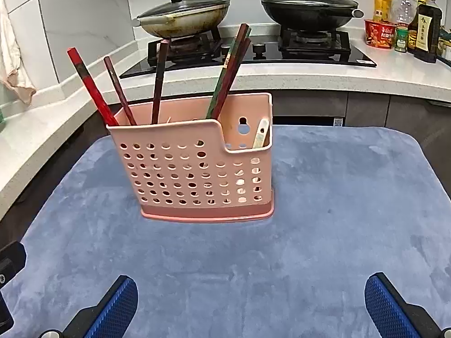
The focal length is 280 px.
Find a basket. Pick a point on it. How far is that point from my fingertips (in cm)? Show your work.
Where the fingertips would meet: at (253, 277), depth ≈ 12.9 cm
Basket: at (190, 170), depth ≈ 31.0 cm
Forward = object depth - fingertip depth = 31.0 - 12.9 = 18.1 cm
Right of the fingertips ≈ -7.0 cm
Down from the fingertips ≈ -7.0 cm
Total distance = √(forward² + right² + down²) = √(18.1² + (-7.0)² + (-7.0)²) = 20.6 cm
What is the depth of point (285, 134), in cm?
51.0
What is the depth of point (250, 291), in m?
0.289
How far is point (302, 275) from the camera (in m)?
0.298
